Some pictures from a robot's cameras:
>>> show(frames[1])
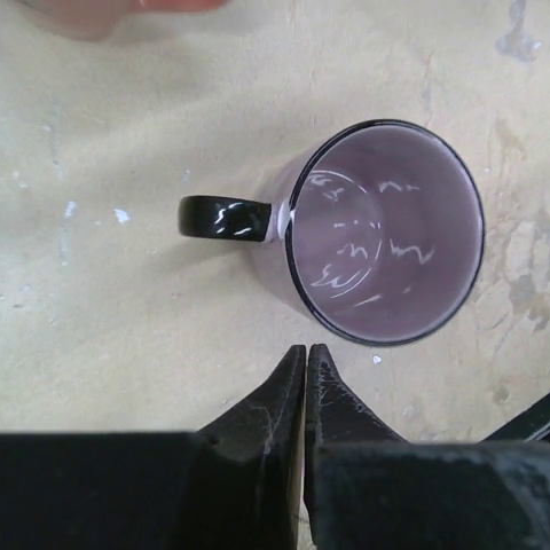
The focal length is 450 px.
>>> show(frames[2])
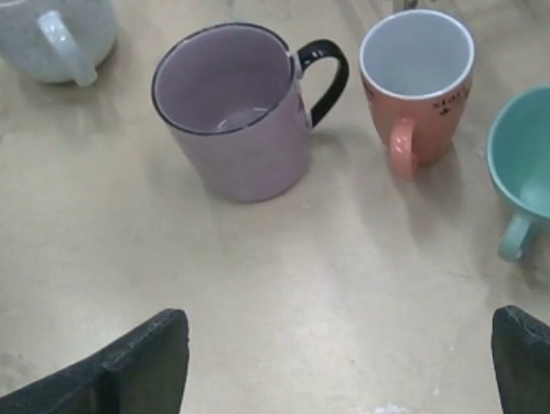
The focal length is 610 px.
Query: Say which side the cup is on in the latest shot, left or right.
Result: right
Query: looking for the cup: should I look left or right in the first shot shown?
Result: right
